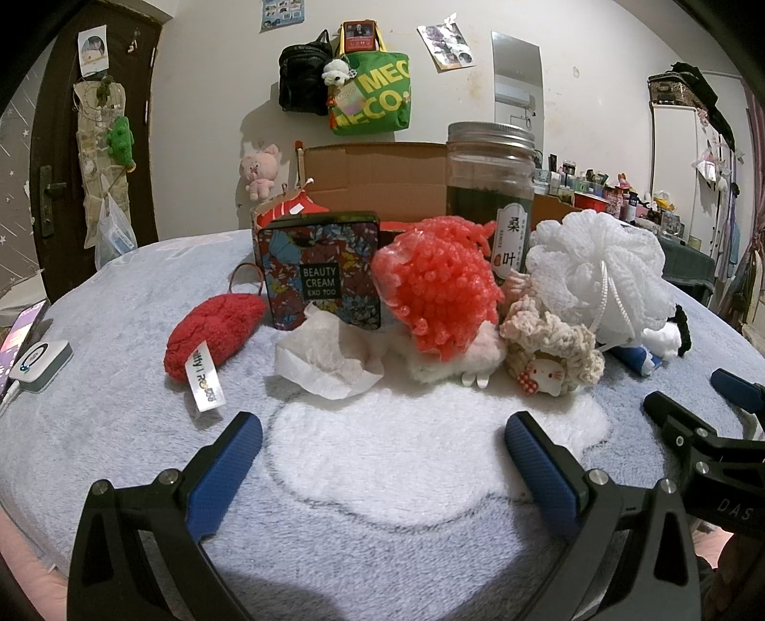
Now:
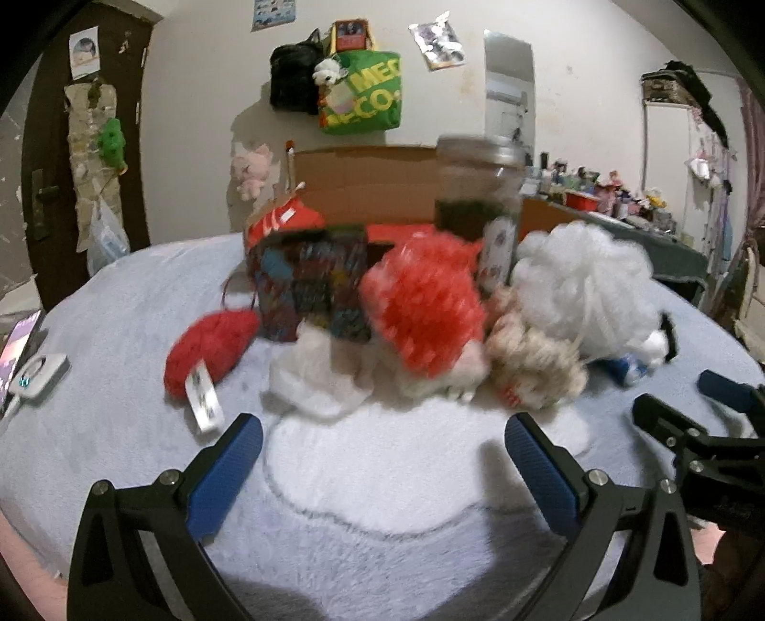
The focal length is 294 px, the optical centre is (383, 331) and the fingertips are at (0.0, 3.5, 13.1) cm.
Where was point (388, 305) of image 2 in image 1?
[400, 283]
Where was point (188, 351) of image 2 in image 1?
[190, 332]
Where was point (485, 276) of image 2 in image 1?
[498, 262]
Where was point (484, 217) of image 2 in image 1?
[496, 204]
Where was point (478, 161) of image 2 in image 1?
[489, 146]
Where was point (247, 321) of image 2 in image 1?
[253, 305]
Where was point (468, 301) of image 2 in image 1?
[483, 280]
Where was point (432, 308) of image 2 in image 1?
[446, 286]
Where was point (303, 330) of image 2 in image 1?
[311, 312]
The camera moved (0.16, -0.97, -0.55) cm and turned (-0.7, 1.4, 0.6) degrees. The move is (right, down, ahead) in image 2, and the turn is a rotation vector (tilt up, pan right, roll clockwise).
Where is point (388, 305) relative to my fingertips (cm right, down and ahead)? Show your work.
In image 1: (400, 283)
Lens distortion: small
With the camera's turn undone = (400, 283) rotated by (0.7, -1.4, -0.6) degrees = (392, 279)
Shift in y = 279 - 305 = -26 px
Pixels from centre = 279 - 331 = -52 px
Depth = (focal length * move down - pixels from centre * move ahead) / shift = (294 * (-0.97) - (-52) * (-0.55)) / (-26) = (-285.18 - 28.6) / (-26) = -313.78 / (-26) = 12.1 cm
Right of the camera = (x - centre x) * depth / focal length = (388 - 383) * 12.1 / 294 = 0.2 cm
Down from the camera = (y - centre y) * depth / focal length = (305 - 331) * 12.1 / 294 = -1.1 cm
Offset = (right, down, depth) - fingertips = (0.2, -1.1, 12.1) - (0.0, 3.5, 13.1) = (0.2, -4.6, -1.0) cm
Between the fingers? no
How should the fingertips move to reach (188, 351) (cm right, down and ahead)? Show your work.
In image 1: (190, 332)
Lens distortion: too large to triangulate
Depth ~ 12.3 cm
Right of the camera ~ -9.7 cm
Down from the camera ~ 1.0 cm
Offset = (right, down, depth) - fingertips = (-9.7, 1.0, 12.3) - (0.0, 3.5, 13.1) = (-9.7, -2.5, -0.8) cm
Between the fingers? no
